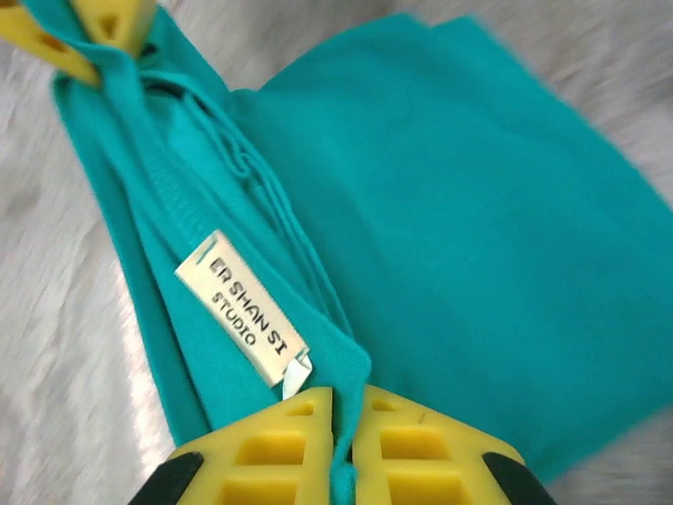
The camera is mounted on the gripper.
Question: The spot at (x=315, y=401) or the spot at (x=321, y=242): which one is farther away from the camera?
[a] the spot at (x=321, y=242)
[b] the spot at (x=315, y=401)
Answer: [a]

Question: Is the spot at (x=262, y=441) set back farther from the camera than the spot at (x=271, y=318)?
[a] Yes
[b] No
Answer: [b]

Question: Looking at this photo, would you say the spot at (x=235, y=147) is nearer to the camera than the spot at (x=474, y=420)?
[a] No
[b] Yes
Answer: [b]

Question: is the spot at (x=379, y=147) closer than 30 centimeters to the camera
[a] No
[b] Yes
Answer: [b]

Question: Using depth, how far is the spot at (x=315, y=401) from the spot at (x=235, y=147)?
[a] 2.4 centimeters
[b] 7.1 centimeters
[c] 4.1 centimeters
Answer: [b]

